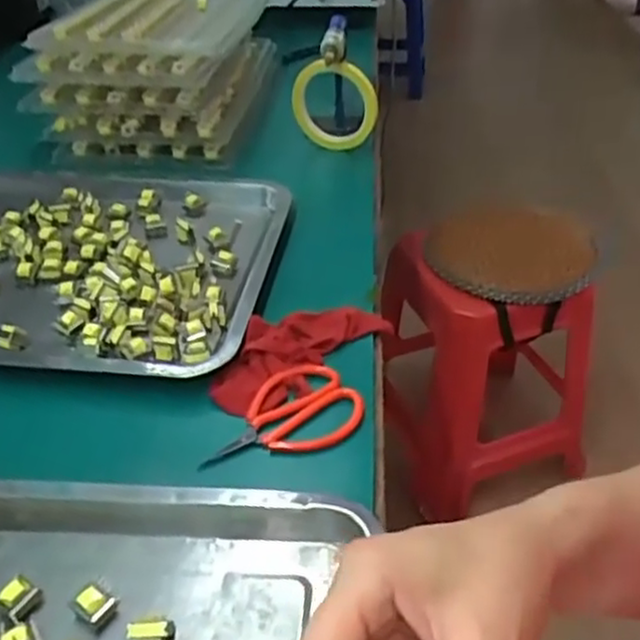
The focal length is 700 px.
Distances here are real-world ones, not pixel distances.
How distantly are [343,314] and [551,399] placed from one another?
1.053 meters

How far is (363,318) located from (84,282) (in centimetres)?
23.6

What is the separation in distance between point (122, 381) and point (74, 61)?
1.296ft

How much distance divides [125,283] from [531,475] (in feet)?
2.815

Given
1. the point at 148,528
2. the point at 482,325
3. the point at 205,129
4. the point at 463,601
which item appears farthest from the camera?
the point at 482,325

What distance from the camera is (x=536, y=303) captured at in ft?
3.410

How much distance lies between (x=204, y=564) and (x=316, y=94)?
0.589 m

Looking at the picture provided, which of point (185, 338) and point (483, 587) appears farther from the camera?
point (185, 338)

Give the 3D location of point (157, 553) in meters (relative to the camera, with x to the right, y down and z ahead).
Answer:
(-0.092, 0.133, 0.403)

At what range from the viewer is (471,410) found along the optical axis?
1146 mm

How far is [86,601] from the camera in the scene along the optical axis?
1.213 ft

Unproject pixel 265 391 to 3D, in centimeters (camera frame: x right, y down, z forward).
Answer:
(-3.8, 5.1, 49.7)

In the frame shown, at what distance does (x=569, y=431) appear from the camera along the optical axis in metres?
1.190

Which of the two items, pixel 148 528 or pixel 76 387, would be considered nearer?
pixel 148 528

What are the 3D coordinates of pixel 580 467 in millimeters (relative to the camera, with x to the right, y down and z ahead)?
(467, 263, 1243)

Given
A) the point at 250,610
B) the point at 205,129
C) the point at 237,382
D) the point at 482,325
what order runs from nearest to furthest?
the point at 250,610, the point at 237,382, the point at 205,129, the point at 482,325

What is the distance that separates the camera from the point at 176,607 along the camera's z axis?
379 millimetres

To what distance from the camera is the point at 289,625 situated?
1.206 feet

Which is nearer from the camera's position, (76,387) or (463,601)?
(463,601)

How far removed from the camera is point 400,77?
2571 millimetres

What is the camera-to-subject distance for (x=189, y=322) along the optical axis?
0.548 meters

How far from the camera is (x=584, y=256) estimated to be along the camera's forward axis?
1.068m

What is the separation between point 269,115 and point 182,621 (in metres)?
0.843
